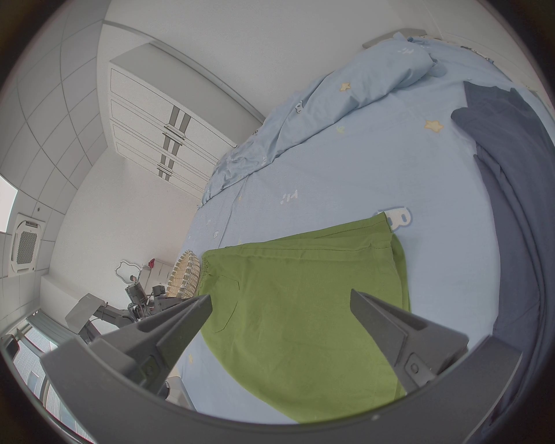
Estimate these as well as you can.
What's the distance from my viewpoint to pixel x=281, y=114? Round it. Tell me briefly. Answer: 0.5 m, roughly.
How far off is pixel x=185, y=183 from whoever took this picture? Round it. Tell me briefly. Answer: The depth is 2.0 m.
How far away from the viewer does pixel x=197, y=151 sit? Round it. Tell me briefly. Answer: Estimated at 1.3 m.
Which is at a greater distance from the camera, pixel x=329, y=211 or pixel x=142, y=213? Tell me briefly. Answer: Pixel x=142, y=213, by depth.
I'd like to know which is nearer the camera: pixel x=228, y=260 or pixel x=146, y=251. Tell me briefly. Answer: Pixel x=228, y=260 sits closer.
